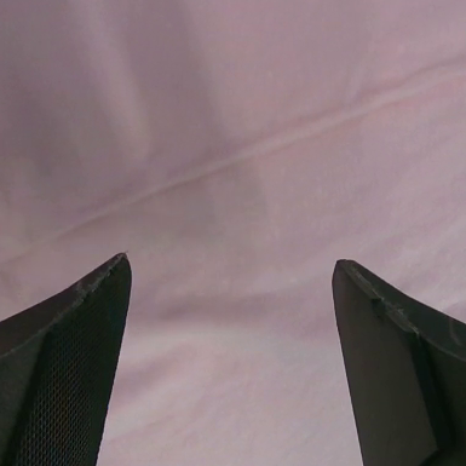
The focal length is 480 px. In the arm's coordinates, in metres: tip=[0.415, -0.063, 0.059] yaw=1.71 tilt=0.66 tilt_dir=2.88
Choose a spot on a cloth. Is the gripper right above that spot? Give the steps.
Cloth: at (242, 103)
Going straight down, the gripper lands at: (203, 225)
Gap right in the picture ≈ 0.016 m
Gap up in the picture ≈ 0.047 m
Picture right, in the arm's axes = (cos(yaw), sin(yaw)) = (cos(1.71), sin(1.71)) = (-0.139, 0.990)
Picture up, in the arm's axes = (-sin(yaw), cos(yaw)) = (-0.990, -0.139)
Move = gap right · picture right + gap up · picture up = 0.016 · (-0.139, 0.990) + 0.047 · (-0.990, -0.139) = (-0.049, 0.009) m
Target = tip + move = (0.415, -0.063) + (-0.049, 0.009) = (0.366, -0.054) m
Length of the move = √((-0.049)² + 0.009²) = 0.050 m
Lined up (within 0.02 m)? 0.050 ≥ 0.02, so no
